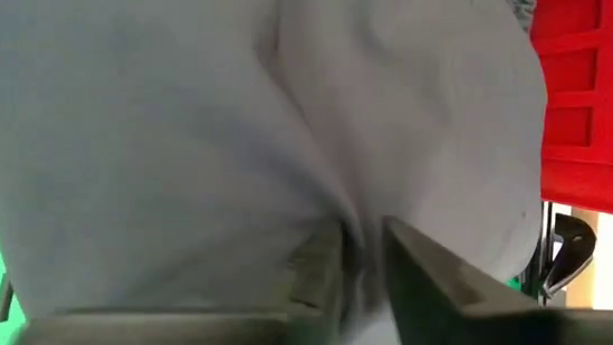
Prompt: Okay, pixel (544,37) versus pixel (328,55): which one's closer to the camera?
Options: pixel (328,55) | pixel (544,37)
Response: pixel (328,55)

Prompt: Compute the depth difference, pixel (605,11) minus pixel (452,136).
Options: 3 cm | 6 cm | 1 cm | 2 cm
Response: 6 cm

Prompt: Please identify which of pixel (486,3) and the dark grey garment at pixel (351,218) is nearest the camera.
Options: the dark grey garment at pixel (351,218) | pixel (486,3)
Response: the dark grey garment at pixel (351,218)

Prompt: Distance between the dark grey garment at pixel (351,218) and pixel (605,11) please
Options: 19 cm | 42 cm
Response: 19 cm

